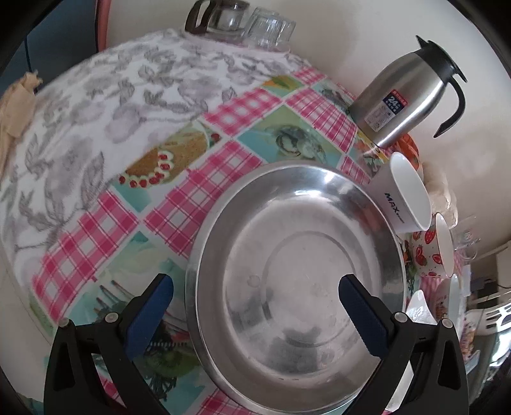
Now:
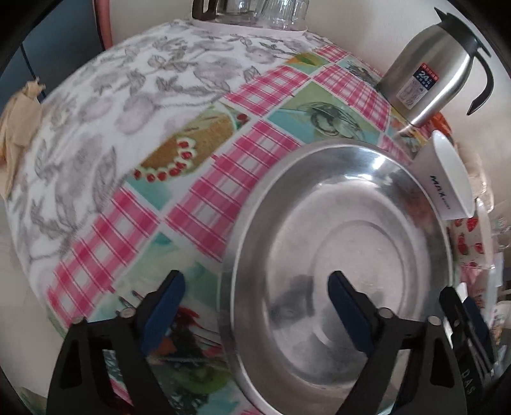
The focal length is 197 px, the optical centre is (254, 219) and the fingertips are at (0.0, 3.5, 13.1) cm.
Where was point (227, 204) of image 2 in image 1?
[196, 211]
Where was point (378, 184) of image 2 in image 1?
[332, 199]
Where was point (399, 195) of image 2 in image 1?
[352, 210]
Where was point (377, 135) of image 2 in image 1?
[338, 156]
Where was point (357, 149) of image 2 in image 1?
[312, 169]
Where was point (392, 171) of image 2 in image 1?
[347, 189]
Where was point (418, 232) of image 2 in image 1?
[371, 243]
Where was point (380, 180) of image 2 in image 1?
[335, 197]
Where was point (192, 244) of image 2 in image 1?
[165, 243]
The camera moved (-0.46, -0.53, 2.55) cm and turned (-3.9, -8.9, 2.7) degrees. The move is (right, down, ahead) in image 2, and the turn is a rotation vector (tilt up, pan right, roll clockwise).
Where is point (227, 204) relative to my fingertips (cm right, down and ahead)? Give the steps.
In image 1: (196, 211)
Lens distortion: small
Corrected for the turn = (196, 211) rotated by (3.9, 8.9, -2.7) degrees = (227, 200)
Disparity in y = 200 − 204 = -4 px, too small to triangulate
Depth ≈ 13.7 cm
Right of the camera = (x − centre x) × depth ÷ focal length = (227 − 254) × 13.7 ÷ 197 = -1.9 cm
Down from the camera = (y − centre y) × depth ÷ focal length = (204 − 219) × 13.7 ÷ 197 = -1.0 cm
Offset = (right, down, depth) − fingertips = (-1.9, -1.0, 13.7) − (0.0, 3.5, 13.1) = (-1.9, -4.5, 0.6) cm
Would the fingertips close on that exact spot? no
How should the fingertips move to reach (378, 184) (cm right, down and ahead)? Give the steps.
In image 1: (332, 199)
Lens distortion: too large to triangulate
Depth ≈ 15.9 cm
Right of the camera ≈ 11.9 cm
Down from the camera ≈ -3.4 cm
Offset = (right, down, depth) − fingertips = (11.9, -3.4, 15.9) − (0.0, 3.5, 13.1) = (11.9, -6.9, 2.8) cm
Would the fingertips close on that exact spot? no
